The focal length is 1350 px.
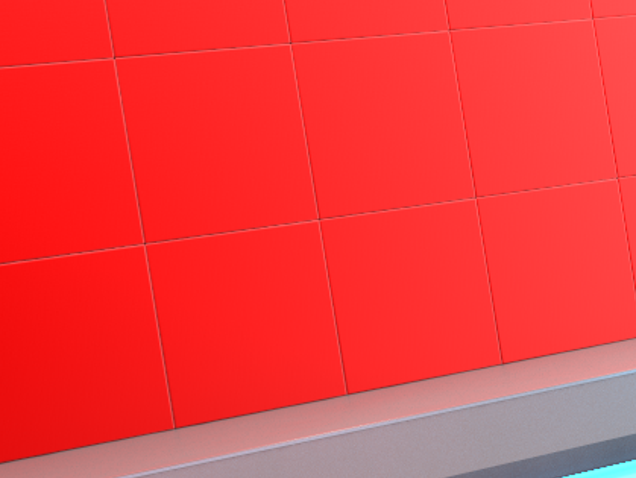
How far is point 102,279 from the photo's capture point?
3567 millimetres

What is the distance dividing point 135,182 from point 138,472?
3.53 feet

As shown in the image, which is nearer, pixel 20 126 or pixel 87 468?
pixel 87 468

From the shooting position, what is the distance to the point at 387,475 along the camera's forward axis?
2938 millimetres

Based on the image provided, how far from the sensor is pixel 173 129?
144 inches

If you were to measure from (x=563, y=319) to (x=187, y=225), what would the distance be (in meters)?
1.19

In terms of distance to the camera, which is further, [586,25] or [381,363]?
[586,25]

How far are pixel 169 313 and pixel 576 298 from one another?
1.26 meters

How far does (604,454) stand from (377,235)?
93 cm

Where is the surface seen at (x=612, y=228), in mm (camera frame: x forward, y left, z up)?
(4120, -910, 33)

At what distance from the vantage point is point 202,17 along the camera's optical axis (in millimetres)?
3724

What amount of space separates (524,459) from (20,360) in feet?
4.32

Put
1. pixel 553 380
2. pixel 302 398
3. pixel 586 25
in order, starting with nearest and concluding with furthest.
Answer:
1. pixel 553 380
2. pixel 302 398
3. pixel 586 25

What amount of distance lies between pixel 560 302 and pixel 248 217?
3.31 feet

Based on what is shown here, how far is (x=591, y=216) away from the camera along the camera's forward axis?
4098 millimetres

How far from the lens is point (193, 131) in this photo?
3.69 m

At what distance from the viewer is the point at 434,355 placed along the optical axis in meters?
3.88

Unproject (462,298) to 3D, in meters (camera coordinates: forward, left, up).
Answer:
(3.92, -0.42, -0.17)

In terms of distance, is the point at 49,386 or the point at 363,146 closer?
the point at 49,386

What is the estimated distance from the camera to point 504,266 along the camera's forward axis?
3.98 m

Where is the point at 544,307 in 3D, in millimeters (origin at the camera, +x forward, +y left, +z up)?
(4015, -681, -206)

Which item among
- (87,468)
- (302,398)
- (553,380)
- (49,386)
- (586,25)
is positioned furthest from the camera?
(586,25)

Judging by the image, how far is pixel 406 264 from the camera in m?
3.87
